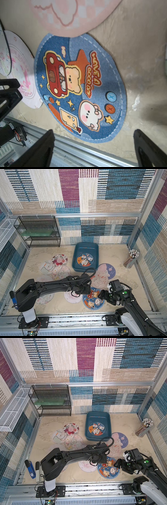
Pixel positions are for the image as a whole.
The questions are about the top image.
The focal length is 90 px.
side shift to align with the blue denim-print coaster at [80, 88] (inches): 0.9 left
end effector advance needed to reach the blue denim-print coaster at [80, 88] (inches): 2.5
